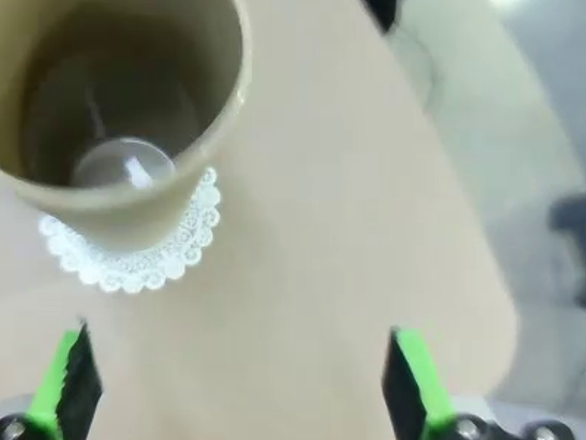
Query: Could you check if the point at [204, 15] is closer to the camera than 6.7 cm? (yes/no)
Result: no
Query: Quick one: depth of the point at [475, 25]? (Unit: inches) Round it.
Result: 60 in
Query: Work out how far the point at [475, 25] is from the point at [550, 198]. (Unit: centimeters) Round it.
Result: 57 cm
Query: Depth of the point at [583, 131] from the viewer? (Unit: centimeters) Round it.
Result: 155 cm
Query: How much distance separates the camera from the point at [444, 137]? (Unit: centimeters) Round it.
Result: 139 cm
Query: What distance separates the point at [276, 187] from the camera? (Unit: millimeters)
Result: 298 mm
